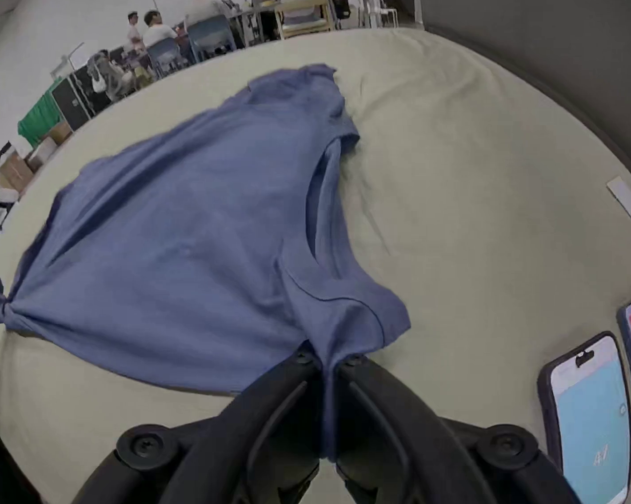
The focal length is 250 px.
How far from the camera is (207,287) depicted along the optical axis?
21.8 cm

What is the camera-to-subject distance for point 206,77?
63.0 centimetres

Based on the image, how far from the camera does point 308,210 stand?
9.53 inches

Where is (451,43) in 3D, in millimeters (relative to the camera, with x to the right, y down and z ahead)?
(428, -663, 540)

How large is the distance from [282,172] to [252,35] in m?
4.067

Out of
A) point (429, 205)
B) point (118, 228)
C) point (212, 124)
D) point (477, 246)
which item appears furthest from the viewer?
point (212, 124)

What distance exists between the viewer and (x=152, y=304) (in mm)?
214

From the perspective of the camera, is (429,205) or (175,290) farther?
(175,290)

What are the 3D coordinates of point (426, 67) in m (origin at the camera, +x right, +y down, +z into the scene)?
(0.226, -0.377, 0.393)

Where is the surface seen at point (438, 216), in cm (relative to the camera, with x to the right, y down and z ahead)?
(9.8, -2.8, 18.5)

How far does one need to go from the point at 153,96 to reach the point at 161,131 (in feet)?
1.629

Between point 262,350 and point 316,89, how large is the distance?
13.48 inches

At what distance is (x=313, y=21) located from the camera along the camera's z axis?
1844mm

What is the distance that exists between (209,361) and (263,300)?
6.8 cm

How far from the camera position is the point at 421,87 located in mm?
331

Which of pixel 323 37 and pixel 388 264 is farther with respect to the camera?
pixel 323 37

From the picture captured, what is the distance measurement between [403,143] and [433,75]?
27.3 cm

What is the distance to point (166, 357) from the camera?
0.185m

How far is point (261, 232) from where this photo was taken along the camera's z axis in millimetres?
237

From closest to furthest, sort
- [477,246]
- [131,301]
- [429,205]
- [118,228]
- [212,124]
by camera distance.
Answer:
[477,246], [429,205], [131,301], [118,228], [212,124]

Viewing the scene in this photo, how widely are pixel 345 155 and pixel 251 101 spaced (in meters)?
0.197

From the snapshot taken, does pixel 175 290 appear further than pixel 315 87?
No

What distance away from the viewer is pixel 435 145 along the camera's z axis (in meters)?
0.238
